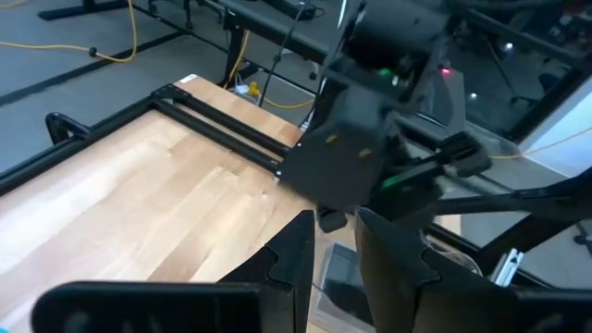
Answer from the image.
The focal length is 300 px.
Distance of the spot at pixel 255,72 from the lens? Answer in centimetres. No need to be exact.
260 centimetres or so.
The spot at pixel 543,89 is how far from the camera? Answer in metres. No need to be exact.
It's about 2.86 metres away.
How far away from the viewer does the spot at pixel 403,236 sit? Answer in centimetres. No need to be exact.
About 8 centimetres.
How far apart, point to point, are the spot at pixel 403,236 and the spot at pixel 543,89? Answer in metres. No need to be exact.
They're about 3.72 metres apart.
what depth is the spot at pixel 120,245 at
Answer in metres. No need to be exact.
It's about 0.42 metres away.
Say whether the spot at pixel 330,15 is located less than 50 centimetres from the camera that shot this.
No.
